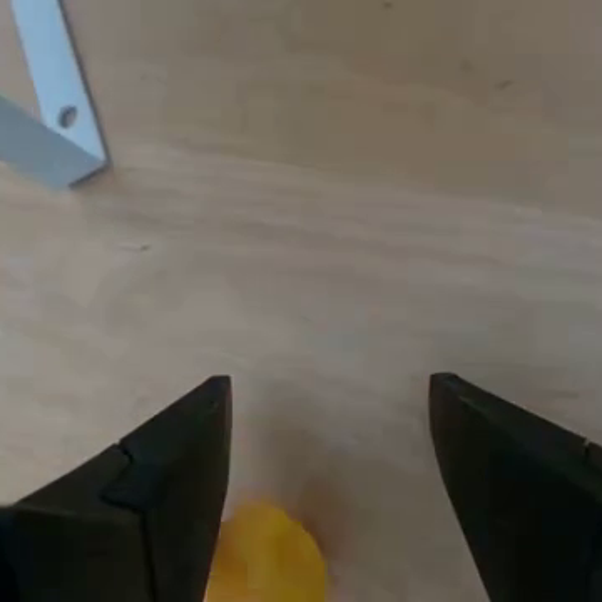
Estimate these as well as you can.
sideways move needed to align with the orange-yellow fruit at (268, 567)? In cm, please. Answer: left: 1.2 centimetres
